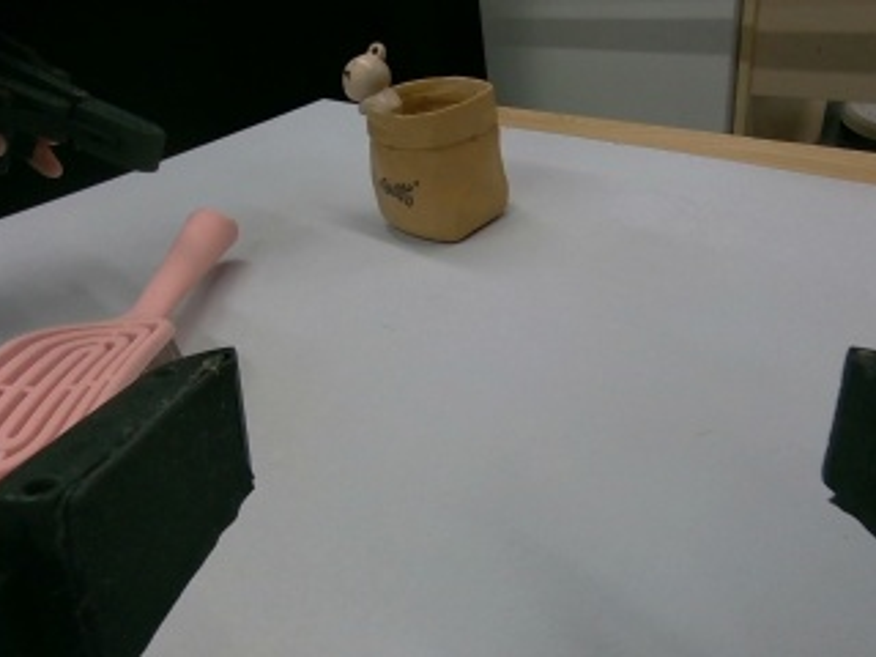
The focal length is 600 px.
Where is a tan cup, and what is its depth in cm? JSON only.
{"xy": [436, 149], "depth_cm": 31.7}
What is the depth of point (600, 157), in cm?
42.4
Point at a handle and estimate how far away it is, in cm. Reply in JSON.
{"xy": [209, 231], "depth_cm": 34.7}
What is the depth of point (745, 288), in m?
0.27
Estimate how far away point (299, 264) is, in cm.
36.1
